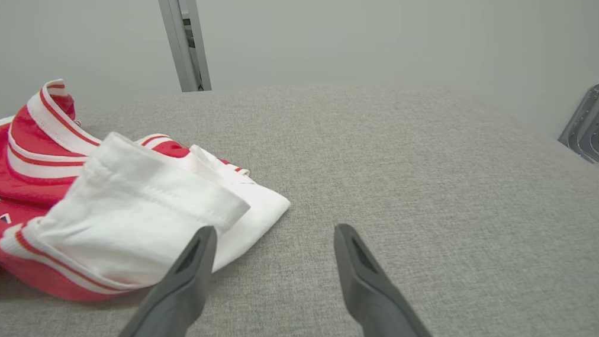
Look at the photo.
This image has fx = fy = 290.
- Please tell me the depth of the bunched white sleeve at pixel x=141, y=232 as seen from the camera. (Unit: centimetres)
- I'd estimate 11.5 cm.
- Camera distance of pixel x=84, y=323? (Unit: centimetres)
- Approximately 12.2 cm.
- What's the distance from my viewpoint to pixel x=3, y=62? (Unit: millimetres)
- It's about 551 mm away.
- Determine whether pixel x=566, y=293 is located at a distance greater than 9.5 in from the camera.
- nope
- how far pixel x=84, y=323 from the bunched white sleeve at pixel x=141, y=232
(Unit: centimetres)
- They're about 6.1 cm apart.
